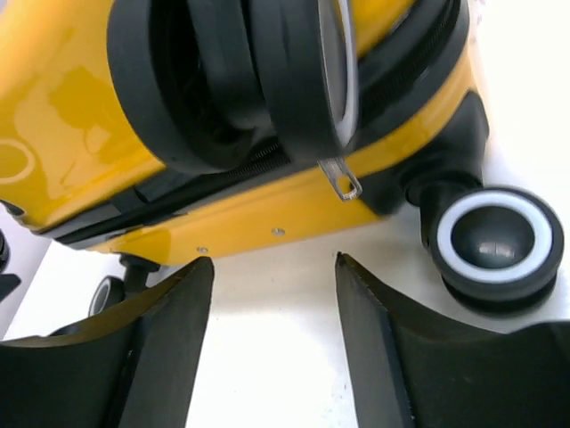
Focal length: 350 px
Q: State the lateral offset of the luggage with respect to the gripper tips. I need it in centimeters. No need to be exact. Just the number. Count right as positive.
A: -3
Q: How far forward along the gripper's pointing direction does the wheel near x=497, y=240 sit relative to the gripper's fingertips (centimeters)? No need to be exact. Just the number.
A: 2
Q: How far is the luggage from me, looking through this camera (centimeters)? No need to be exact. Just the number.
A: 10
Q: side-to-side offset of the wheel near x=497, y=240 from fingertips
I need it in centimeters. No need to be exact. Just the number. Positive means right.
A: +11
